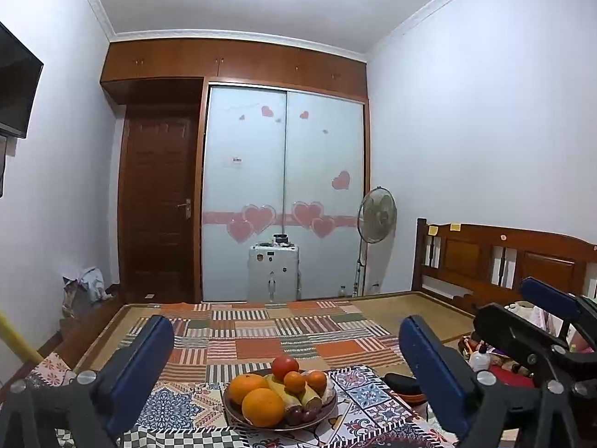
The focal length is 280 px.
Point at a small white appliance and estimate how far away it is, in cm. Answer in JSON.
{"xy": [272, 262], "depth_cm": 205.7}
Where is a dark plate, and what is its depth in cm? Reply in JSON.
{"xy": [231, 408], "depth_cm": 40.2}
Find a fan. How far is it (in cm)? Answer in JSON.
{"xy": [377, 212], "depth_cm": 206.1}
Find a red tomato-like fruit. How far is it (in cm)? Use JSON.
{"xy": [282, 364], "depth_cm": 45.9}
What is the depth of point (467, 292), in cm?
140.0
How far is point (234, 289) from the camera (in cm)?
238.4
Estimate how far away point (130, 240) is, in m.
2.662
